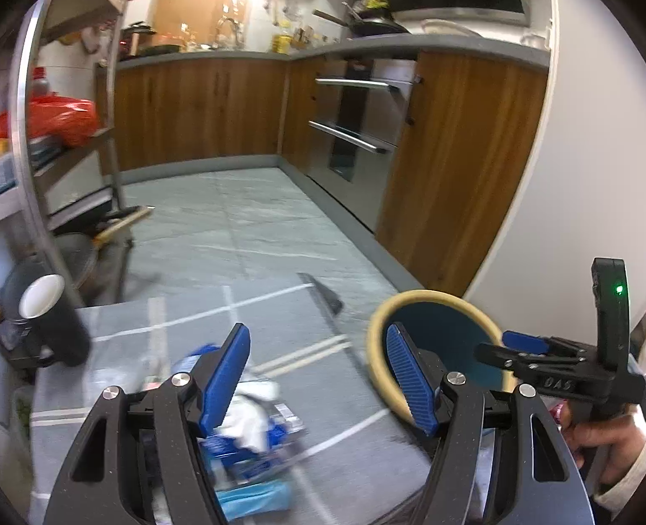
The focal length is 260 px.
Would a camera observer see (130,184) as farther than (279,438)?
Yes

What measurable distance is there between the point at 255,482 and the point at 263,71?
1744mm

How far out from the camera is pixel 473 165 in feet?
1.599

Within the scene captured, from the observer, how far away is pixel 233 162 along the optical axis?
1508 mm

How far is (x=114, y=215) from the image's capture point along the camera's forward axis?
1.833ft

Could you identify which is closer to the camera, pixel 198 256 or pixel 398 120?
pixel 398 120

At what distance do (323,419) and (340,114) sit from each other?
1019mm

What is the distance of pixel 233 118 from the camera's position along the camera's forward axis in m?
1.336

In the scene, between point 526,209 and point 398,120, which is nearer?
point 526,209

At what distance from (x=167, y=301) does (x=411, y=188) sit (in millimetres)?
658

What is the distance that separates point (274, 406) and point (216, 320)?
172mm

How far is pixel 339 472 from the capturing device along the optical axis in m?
0.208

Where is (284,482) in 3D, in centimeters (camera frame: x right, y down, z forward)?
(-3.9, 22.7, 19.1)

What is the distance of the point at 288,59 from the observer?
120.0 cm

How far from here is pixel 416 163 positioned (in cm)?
64.4

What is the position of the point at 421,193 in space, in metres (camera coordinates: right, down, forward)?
(0.269, -0.189, 0.654)

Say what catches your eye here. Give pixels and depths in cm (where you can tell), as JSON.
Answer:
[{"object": "white tissue wad", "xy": [251, 414], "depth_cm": 20.2}, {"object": "flat light-blue face mask", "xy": [255, 498]}]

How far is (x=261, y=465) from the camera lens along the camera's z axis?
19.4cm
